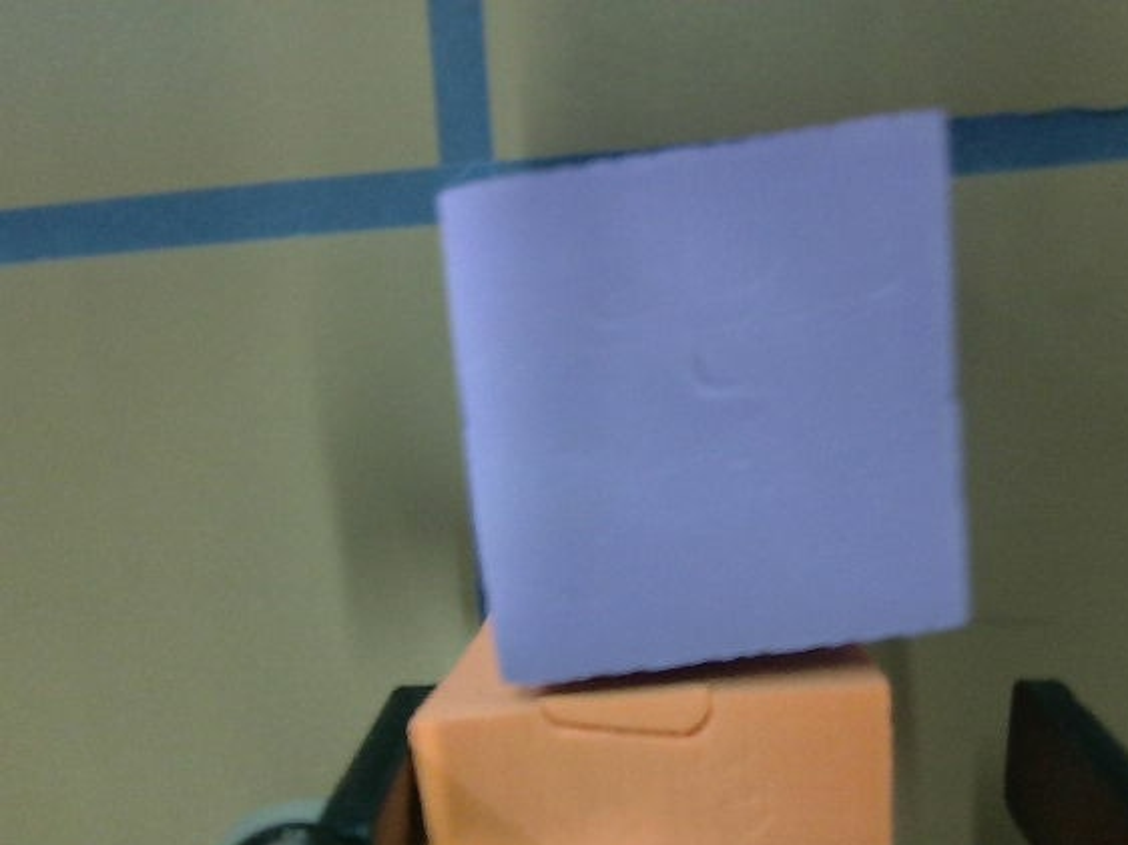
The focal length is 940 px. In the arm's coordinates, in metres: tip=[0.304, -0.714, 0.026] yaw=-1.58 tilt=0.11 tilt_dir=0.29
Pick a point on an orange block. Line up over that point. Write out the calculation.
Orange block: at (663, 823)
Spot straight below the gripper: (726, 706)
Gap right in the picture ≈ -0.008 m
Gap up in the picture ≈ -0.001 m
Picture right, in the arm's axes = (cos(yaw), sin(yaw)) = (cos(-1.58), sin(-1.58)) = (-0.009, -1.000)
Picture up, in the arm's axes = (-sin(yaw), cos(yaw)) = (1.000, -0.009)
Move = gap right × picture right + gap up × picture up = -0.008 × (-0.009, -1.000) + (-0.001) × (1.000, -0.009) = (-0.001, 0.008) m
New position = tip + move = (0.304, -0.714) + (-0.001, 0.008) = (0.303, -0.706) m
Distance to move = √((-0.001)² + 0.008²) = 0.008 m
Lined up to begin with (within 0.02 m)? 0.008 < 0.02, so yes
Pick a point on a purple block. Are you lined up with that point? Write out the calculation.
Purple block: at (703, 392)
Spot straight below the gripper: (726, 706)
Gap right in the picture ≈ -0.002 m
Gap up in the picture ≈ 0.053 m
Picture right, in the arm's axes = (cos(yaw), sin(yaw)) = (cos(-1.58), sin(-1.58)) = (-0.009, -1.000)
Picture up, in the arm's axes = (-sin(yaw), cos(yaw)) = (1.000, -0.009)
Move = gap right × picture right + gap up × picture up = -0.002 × (-0.009, -1.000) + 0.053 × (1.000, -0.009) = (0.053, 0.002) m
New position = tip + move = (0.304, -0.714) + (0.053, 0.002) = (0.357, -0.712) m
Distance to move = √(0.053² + 0.002²) = 0.053 m
Lined up (within 0.02 m)? 0.053 ≥ 0.02, so no
